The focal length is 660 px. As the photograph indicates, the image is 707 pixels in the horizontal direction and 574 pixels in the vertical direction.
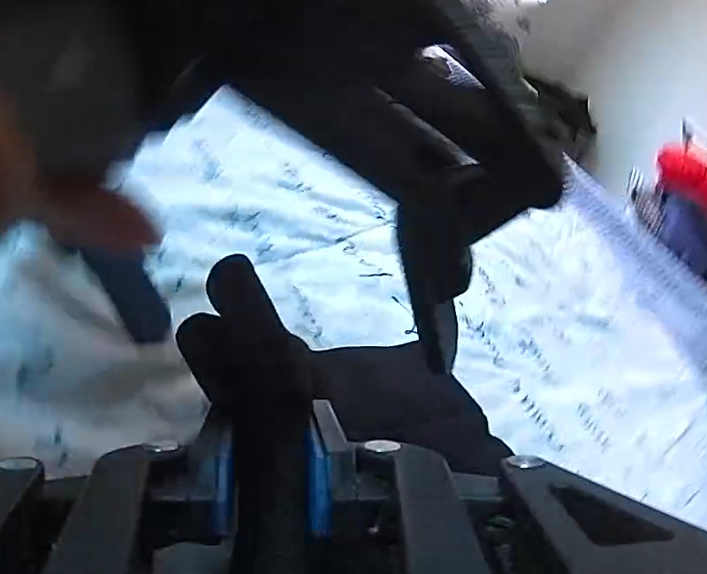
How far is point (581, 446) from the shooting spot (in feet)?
1.328

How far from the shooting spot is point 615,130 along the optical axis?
2.932m

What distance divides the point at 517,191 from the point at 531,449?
232mm

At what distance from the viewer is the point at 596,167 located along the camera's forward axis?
2.984 metres

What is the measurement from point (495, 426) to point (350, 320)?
10.0 centimetres

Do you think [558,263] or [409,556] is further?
[558,263]

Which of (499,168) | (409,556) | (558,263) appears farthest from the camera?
(558,263)

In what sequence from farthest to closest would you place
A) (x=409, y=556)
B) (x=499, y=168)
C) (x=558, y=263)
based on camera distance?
(x=558, y=263) > (x=499, y=168) > (x=409, y=556)

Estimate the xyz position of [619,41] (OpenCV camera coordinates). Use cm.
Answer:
(135.8, -119.7, 294.5)

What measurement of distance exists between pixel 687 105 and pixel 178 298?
3007mm

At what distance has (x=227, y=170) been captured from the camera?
0.400 metres

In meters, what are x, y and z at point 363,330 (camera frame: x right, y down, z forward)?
(0.006, 0.023, 0.350)

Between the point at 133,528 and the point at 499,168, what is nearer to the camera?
the point at 133,528

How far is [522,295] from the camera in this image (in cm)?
55.8

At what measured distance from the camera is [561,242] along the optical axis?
82.3 cm

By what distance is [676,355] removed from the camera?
0.772m

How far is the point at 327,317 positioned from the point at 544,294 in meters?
0.324

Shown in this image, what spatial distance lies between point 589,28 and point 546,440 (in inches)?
123.99

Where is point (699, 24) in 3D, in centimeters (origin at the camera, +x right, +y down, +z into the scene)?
(168.1, -120.9, 263.7)

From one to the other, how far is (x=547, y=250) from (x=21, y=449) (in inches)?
26.13

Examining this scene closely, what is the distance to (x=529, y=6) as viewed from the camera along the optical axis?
2445mm

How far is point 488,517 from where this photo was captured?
0.087 m
